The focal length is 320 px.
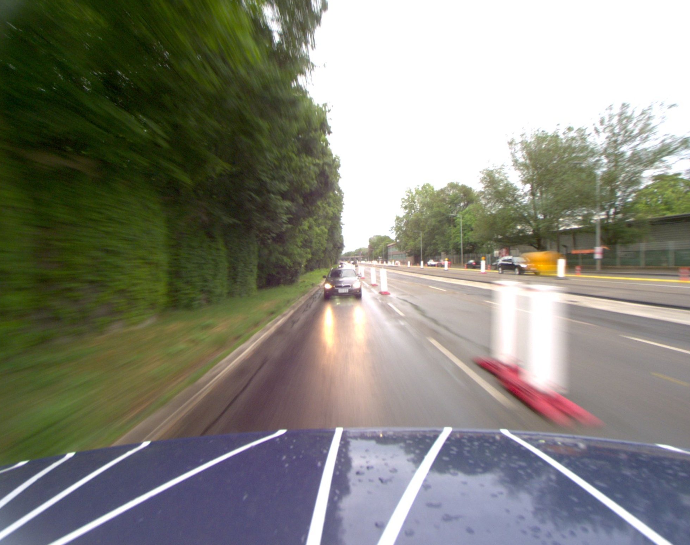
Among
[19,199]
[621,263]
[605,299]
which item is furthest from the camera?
[621,263]

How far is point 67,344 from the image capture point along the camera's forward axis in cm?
660

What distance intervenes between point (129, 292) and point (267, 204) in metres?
6.39

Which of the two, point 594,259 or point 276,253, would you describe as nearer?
point 276,253

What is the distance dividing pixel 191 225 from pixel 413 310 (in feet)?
29.0

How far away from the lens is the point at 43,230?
621cm

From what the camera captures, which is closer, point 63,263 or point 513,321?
point 513,321

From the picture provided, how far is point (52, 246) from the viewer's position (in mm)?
6358

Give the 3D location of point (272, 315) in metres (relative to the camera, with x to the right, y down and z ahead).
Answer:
(-2.26, 1.33, 10.01)

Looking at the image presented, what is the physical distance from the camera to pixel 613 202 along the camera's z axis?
34148mm

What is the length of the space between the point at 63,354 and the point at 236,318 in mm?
3640

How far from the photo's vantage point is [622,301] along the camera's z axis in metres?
11.6

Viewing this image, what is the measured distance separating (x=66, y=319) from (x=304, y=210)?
46.6 feet

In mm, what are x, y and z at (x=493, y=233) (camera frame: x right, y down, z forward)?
(22821, -5927, 49666)

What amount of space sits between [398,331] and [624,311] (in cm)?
746

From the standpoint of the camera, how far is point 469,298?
1525cm

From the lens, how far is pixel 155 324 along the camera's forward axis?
9.29m

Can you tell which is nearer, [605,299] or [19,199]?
[19,199]

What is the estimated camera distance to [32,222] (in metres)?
6.10

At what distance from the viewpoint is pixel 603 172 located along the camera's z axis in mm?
31992

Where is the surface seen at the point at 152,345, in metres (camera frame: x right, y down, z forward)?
(-3.74, 1.41, 6.19)

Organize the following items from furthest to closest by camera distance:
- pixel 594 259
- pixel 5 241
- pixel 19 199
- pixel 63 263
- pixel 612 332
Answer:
pixel 594 259, pixel 612 332, pixel 63 263, pixel 19 199, pixel 5 241

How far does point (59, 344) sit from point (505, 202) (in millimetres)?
45975
